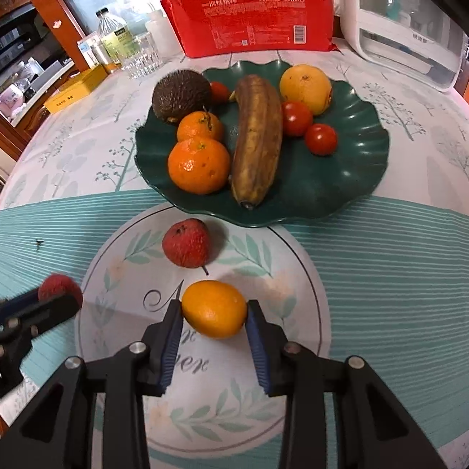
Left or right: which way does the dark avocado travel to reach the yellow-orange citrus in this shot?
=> right
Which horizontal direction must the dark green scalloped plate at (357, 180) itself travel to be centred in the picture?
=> left
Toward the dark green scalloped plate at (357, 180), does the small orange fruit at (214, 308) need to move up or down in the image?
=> up
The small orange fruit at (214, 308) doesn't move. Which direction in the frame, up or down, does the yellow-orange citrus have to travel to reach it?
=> down
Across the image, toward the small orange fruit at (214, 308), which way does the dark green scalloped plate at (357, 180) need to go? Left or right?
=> left
